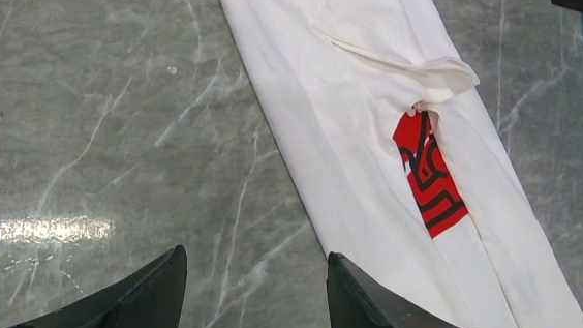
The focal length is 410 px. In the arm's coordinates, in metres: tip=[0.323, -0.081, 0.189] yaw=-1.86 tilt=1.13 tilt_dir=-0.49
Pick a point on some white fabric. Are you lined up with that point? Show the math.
White fabric: at (345, 45)
Spot straight below the gripper: (174, 278)
Offset right in the picture: about 0.146 m
Offset up in the picture: about 0.228 m
Picture right, in the arm's axes = (cos(yaw), sin(yaw)) = (cos(-1.86), sin(-1.86)) = (-0.285, -0.958)
Picture up, in the arm's axes = (-sin(yaw), cos(yaw)) = (0.958, -0.285)
Move = offset right * picture right + offset up * picture up = 0.146 * (-0.285, -0.958) + 0.228 * (0.958, -0.285) = (0.177, -0.205) m
Target = tip + move = (0.323, -0.081) + (0.177, -0.205) = (0.500, -0.286) m
Length of the move = sqrt(0.177^2 + (-0.205)^2) = 0.271 m
Lined up (within 0.02 m)? 0.271 >= 0.02, so no
